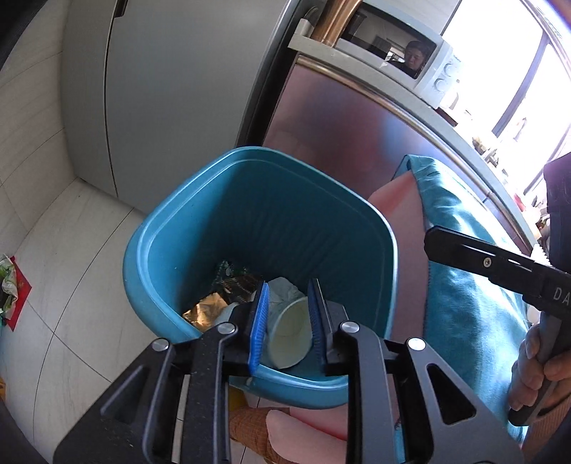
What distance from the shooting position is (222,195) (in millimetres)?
231

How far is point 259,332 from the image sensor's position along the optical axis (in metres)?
0.085

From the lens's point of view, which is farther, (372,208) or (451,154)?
(451,154)

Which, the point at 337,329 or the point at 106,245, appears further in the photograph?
the point at 106,245

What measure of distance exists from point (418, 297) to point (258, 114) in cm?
57.9

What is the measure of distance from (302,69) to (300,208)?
40.5 cm

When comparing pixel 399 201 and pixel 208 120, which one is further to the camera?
pixel 208 120

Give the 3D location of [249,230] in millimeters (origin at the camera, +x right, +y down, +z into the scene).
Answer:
(-51, 0, 288)

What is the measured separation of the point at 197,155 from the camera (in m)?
0.558

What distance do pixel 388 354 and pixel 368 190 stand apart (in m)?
0.620

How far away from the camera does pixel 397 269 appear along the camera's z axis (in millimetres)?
164

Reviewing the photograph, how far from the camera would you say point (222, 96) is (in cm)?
42.4

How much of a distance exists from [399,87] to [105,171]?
3.616 ft

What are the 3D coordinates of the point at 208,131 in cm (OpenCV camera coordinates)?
(-20.3, -25.3, 49.8)

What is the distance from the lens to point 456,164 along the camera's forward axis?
474 mm

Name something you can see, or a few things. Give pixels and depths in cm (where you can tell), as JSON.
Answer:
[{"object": "crumpled tissue", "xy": [284, 291], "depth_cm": 29.0}, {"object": "grey refrigerator", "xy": [171, 89], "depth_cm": 41.9}, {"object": "teal bin", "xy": [171, 228]}]

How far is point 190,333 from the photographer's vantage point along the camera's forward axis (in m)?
0.093

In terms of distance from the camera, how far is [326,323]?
8.3cm
